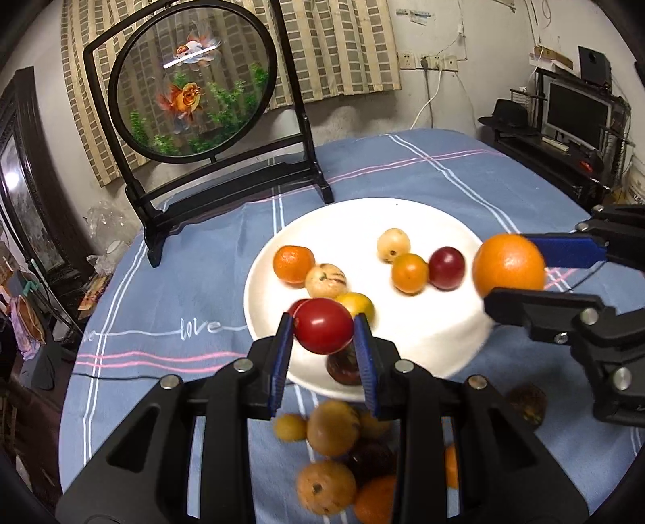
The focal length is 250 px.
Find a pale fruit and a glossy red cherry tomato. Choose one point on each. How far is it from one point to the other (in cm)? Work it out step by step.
Pale fruit: pixel (393, 244), depth ≈ 25.3 cm
Glossy red cherry tomato: pixel (323, 324), depth ≈ 11.2 cm
Difference in the image plane ≈ 8.6 cm
Depth difference = 25.3 - 11.2 = 14.1 cm
Distance = √(difference in the image plane² + depth difference²) = √(8.6² + 14.1²) = 16.5 cm
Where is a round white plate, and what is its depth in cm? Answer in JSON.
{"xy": [435, 328], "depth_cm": 20.3}
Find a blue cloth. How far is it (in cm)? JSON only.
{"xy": [175, 317], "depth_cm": 27.0}
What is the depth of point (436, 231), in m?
0.28
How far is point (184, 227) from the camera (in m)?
0.44
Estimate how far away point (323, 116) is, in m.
0.94
